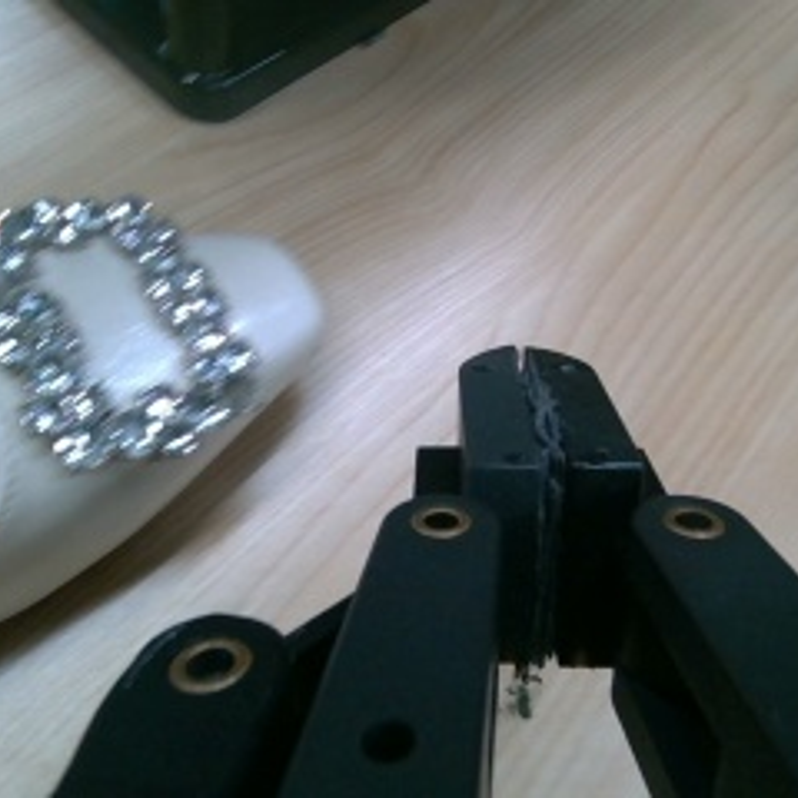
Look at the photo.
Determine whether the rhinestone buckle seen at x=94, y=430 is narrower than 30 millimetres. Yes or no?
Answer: no
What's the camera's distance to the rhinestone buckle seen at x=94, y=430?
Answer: It's roughly 119 millimetres from the lens.
